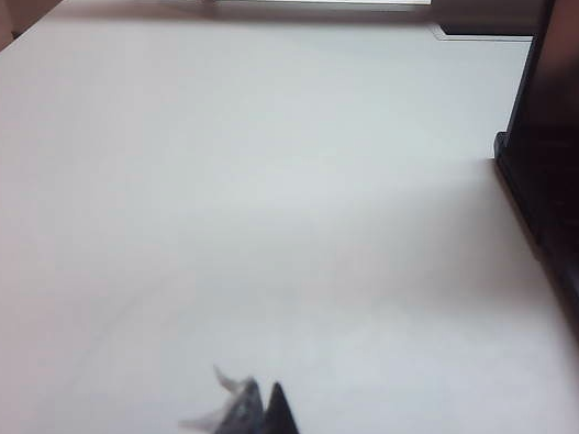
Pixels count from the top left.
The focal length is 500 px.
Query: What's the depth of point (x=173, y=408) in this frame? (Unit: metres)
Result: The camera is 0.230 metres from point (x=173, y=408).
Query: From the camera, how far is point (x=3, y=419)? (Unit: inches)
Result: Maybe 8.9 inches.
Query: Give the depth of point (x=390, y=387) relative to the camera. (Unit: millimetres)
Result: Its depth is about 235 millimetres.
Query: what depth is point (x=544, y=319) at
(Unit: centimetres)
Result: I'd say 26.5 centimetres.
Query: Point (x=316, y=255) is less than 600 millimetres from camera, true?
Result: yes
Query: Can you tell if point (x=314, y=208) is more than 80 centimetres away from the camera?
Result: no
